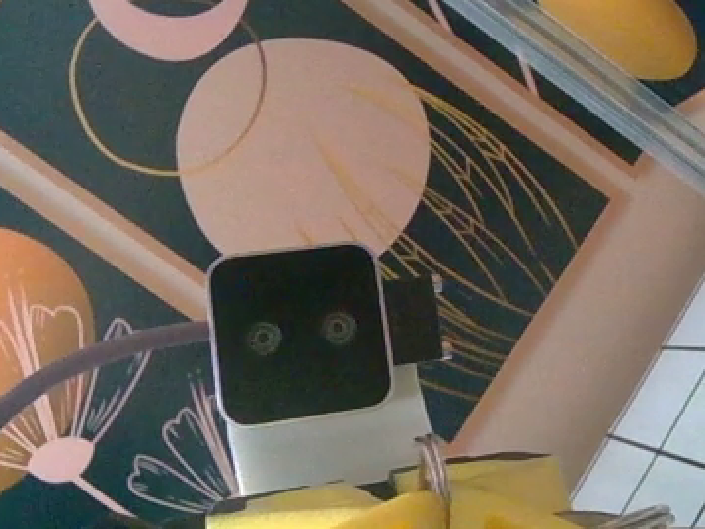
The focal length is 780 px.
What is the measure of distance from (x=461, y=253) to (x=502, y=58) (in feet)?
0.702

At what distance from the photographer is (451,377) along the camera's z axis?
77.9cm

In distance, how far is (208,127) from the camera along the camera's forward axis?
0.787 metres

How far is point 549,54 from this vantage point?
79.4 centimetres

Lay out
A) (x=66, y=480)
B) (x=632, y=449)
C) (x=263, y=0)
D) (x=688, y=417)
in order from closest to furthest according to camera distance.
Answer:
(x=688, y=417) → (x=632, y=449) → (x=66, y=480) → (x=263, y=0)

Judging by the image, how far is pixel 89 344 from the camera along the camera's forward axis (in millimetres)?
761

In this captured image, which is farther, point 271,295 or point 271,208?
point 271,208

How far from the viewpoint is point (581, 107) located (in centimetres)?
81.3

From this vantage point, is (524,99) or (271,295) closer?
(271,295)

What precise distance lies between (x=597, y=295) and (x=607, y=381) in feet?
0.294

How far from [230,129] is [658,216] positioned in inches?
17.95

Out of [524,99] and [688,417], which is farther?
[524,99]

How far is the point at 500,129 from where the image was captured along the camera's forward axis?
2.647 feet

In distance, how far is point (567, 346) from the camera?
2.579 feet

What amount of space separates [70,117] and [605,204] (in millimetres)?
545

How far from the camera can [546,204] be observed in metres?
0.803

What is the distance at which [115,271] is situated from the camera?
0.768 m

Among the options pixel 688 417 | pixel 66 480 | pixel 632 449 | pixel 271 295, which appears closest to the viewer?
pixel 271 295

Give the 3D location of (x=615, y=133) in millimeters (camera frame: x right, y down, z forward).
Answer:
(283, -141, 814)

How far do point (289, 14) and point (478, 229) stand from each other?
294 millimetres

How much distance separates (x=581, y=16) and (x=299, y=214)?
1.125ft

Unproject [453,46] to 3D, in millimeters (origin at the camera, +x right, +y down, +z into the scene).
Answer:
(107, -230, 810)

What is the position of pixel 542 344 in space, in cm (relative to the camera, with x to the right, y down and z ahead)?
(19.4, 8.2, 78.5)
